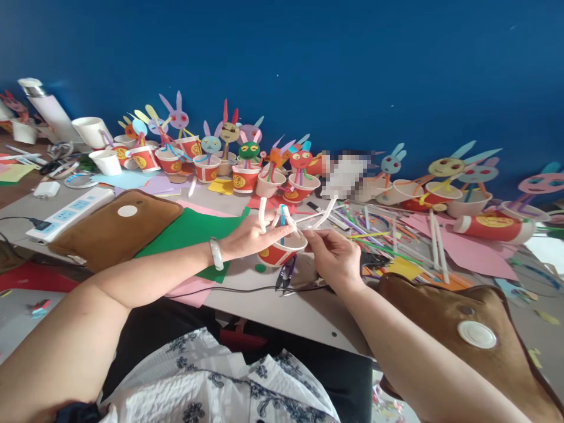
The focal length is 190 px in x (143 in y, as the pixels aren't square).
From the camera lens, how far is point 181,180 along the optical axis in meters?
0.48

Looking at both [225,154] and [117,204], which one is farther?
[225,154]

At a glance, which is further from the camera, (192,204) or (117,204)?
(192,204)

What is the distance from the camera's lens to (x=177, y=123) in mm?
432

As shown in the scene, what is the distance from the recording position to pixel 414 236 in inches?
22.27

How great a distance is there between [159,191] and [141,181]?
3.23 inches

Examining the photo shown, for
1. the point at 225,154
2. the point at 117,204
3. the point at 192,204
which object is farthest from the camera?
the point at 225,154

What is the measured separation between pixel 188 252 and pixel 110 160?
1.409ft

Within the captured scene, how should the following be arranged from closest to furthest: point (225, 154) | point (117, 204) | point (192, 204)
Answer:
point (117, 204) → point (192, 204) → point (225, 154)

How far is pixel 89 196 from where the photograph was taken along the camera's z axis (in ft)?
1.07

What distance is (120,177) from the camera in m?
0.42

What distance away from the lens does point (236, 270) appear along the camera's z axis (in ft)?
1.14

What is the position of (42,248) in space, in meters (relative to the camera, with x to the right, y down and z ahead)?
(-0.450, 0.097, 0.237)

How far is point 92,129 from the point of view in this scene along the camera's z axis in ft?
1.19

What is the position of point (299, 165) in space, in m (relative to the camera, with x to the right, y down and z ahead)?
(0.037, -0.147, 0.487)

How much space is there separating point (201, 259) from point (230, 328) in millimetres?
704

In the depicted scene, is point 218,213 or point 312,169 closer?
point 218,213

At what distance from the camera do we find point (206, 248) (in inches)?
10.59

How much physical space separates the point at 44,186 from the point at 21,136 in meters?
0.35

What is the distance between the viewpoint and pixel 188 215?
0.40 meters

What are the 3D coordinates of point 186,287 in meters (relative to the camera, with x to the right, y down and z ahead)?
(-0.160, 0.176, 0.290)

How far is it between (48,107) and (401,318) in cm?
97.1

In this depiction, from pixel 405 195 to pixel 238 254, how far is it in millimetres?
490
